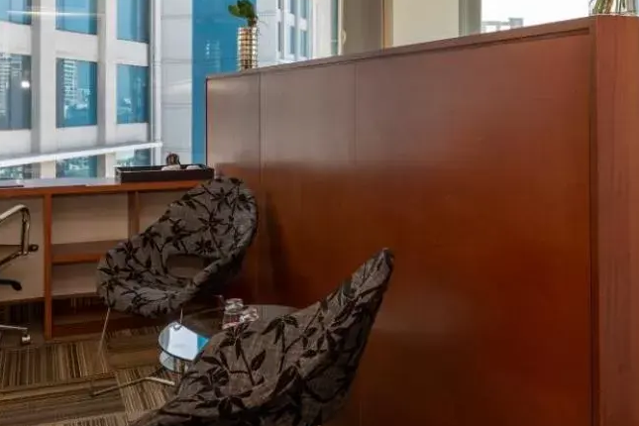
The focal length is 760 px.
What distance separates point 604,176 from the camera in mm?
1549

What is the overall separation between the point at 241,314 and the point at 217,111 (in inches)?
77.1

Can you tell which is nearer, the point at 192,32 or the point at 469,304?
the point at 469,304

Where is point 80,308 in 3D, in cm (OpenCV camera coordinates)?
(-157, 63, 495)

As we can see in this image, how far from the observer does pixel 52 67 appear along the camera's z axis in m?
5.14

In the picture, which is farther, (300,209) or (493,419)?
(300,209)

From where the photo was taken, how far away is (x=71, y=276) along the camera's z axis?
4.88 metres

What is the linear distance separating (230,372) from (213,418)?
33cm

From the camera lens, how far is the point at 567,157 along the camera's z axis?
1.64 meters

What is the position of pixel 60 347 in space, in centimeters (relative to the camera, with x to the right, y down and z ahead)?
(-150, 78, 436)

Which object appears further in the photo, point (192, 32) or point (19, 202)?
point (192, 32)

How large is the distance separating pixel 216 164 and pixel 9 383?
1.63m

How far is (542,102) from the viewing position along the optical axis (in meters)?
1.71

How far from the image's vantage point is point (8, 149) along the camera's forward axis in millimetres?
4957

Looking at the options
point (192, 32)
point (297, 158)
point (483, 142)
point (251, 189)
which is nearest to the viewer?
point (483, 142)

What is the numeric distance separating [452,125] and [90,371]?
266cm

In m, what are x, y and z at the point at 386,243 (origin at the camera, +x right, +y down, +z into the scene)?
(0.22, 0.10, 2.49)

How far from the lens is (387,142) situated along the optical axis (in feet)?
8.04

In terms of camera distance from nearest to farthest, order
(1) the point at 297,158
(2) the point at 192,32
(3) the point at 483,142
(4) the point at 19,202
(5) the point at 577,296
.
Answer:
1. (5) the point at 577,296
2. (3) the point at 483,142
3. (1) the point at 297,158
4. (4) the point at 19,202
5. (2) the point at 192,32

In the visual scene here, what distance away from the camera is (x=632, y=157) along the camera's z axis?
61.8 inches

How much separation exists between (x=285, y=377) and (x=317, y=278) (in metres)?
1.34

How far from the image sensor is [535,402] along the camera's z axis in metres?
1.78

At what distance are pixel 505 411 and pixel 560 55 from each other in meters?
0.87
